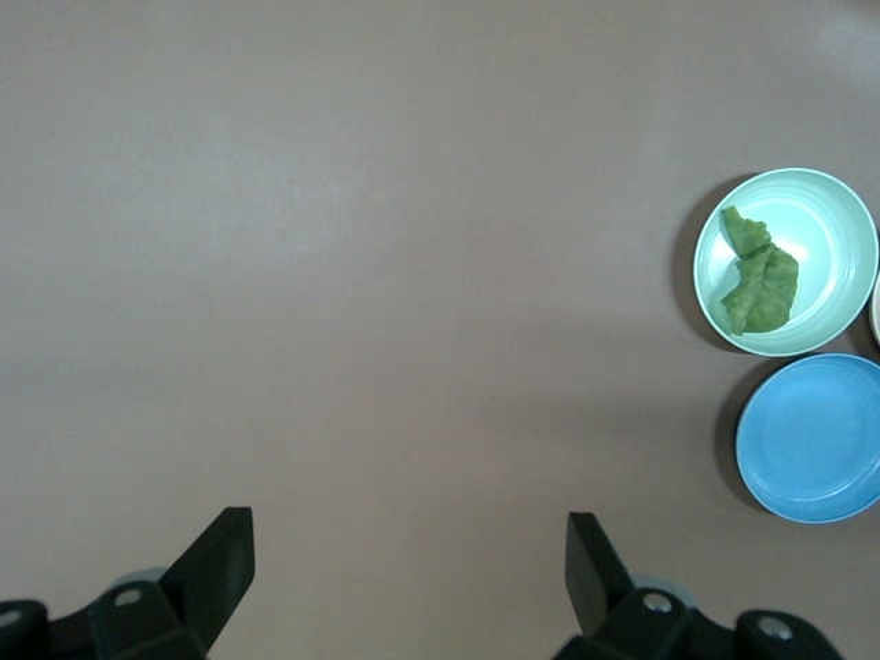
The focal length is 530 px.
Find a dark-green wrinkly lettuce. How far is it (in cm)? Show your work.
Location: (759, 303)
Edges: (760, 222), (760, 332)
Size in the image = 332 - 222 = 110 px
True size: about 11.8 cm
Distance from the camera = focal length * true size / size in the image = 530 * 11.8 / 110 = 56.9 cm
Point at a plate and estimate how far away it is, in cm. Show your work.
Location: (807, 433)
Edges: (807, 358), (807, 521)
Size in the image = 521 - 358 = 163 px
True size: about 19.0 cm
Distance from the camera = focal length * true size / size in the image = 530 * 19.0 / 163 = 61.8 cm
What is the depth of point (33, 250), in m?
0.56
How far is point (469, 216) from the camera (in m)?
0.57
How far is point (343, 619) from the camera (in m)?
0.63
